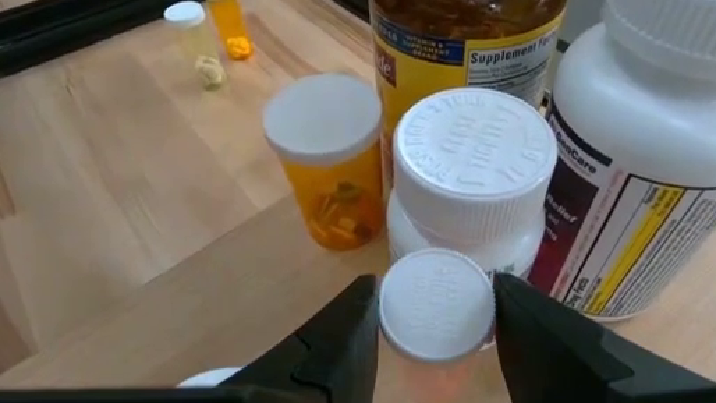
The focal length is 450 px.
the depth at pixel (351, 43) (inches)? Its depth is about 15.5 inches.
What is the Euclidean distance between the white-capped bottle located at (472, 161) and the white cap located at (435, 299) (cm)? Roughly 3.7 centimeters in a straight line.
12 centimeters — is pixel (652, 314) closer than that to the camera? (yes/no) no
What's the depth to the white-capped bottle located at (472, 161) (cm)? The camera is 11.3 centimeters from the white-capped bottle located at (472, 161).
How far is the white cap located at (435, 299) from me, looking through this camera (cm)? Close to 9.9 centimeters.
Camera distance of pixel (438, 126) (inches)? Depth: 4.8 inches.
